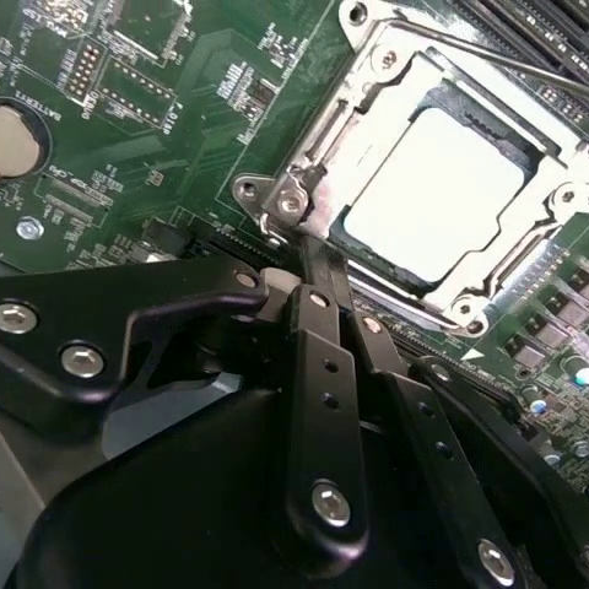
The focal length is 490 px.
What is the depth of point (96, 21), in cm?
12.8
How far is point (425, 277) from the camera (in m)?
0.158
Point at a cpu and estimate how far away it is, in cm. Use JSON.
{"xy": [438, 185], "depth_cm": 14.3}
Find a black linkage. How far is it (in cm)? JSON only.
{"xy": [318, 406], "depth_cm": 8.0}
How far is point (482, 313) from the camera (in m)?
0.173
